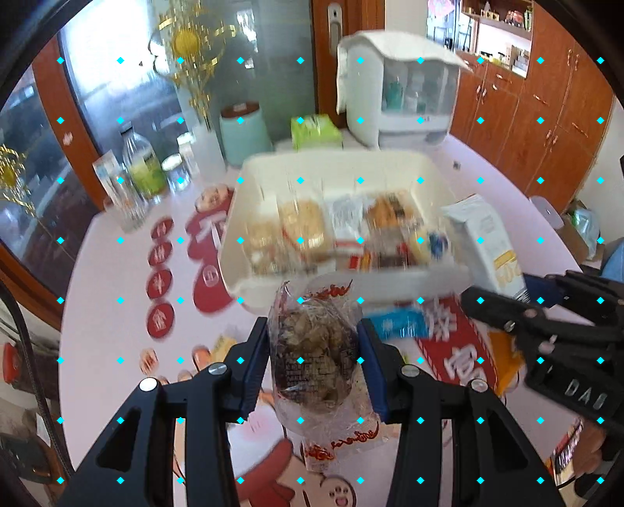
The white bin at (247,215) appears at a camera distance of 0.356 meters.
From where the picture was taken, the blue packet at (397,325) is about 0.266 meters away.
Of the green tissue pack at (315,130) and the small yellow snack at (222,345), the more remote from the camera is the green tissue pack.
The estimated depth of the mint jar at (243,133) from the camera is 0.440 meters.
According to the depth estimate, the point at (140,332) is 0.293 meters from the camera.
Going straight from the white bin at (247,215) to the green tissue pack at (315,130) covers 0.255 meters.
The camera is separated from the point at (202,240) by 0.389 meters.
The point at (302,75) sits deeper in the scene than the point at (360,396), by 0.361 meters.
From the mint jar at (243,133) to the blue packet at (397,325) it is 0.460 meters.
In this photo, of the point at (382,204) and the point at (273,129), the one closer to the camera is the point at (382,204).
